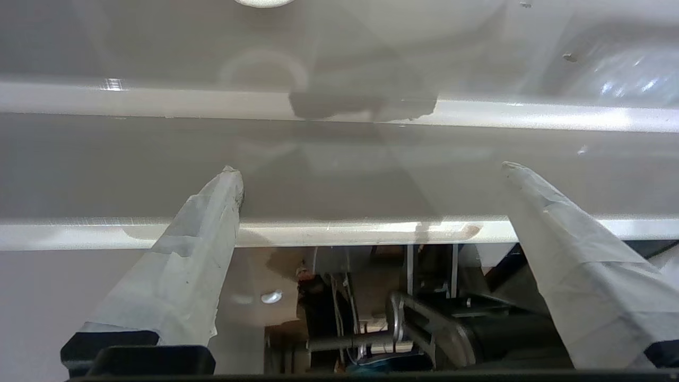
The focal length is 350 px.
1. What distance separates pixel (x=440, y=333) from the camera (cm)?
52.6 centimeters
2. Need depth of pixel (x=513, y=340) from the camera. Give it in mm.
439 millimeters
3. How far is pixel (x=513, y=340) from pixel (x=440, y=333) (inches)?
4.5 inches
